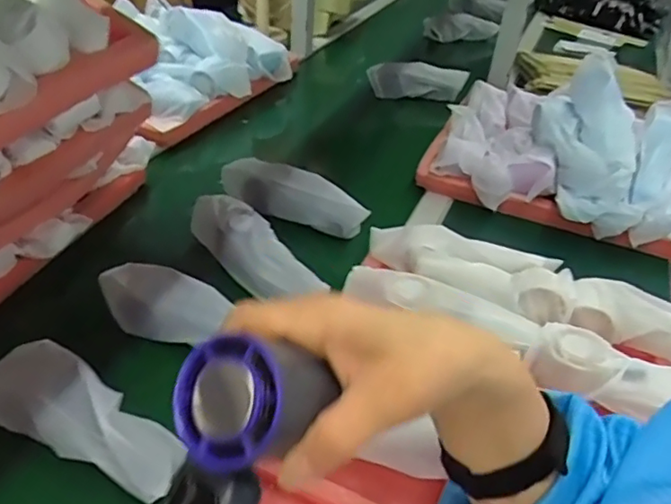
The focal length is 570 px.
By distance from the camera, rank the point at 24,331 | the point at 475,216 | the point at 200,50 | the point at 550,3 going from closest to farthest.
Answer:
the point at 24,331
the point at 475,216
the point at 200,50
the point at 550,3

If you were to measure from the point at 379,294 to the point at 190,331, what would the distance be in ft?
0.61

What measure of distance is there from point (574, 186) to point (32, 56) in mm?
642

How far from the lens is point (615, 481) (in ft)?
1.02

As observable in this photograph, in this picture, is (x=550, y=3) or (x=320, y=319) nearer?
(x=320, y=319)

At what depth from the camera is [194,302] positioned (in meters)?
0.55

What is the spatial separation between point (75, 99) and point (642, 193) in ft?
2.27

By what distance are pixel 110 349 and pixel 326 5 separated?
0.99 meters

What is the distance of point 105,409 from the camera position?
452 millimetres

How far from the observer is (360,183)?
1.47m

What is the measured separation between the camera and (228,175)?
2.530ft

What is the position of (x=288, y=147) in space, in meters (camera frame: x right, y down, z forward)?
(-0.122, -0.272, 1.481)

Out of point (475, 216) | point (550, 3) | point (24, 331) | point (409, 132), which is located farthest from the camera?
point (550, 3)

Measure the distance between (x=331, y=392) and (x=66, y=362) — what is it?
321 mm

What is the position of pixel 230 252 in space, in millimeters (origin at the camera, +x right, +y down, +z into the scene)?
(-119, 0, 642)

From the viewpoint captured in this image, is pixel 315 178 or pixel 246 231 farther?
pixel 315 178

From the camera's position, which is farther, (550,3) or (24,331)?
(550,3)

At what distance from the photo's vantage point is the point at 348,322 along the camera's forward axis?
0.26m

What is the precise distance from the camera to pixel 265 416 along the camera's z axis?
0.22m

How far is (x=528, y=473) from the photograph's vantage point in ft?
1.03

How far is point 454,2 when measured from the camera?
4.984ft

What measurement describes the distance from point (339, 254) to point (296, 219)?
78 mm

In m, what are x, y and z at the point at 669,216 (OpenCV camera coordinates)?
(0.438, -0.047, 0.741)
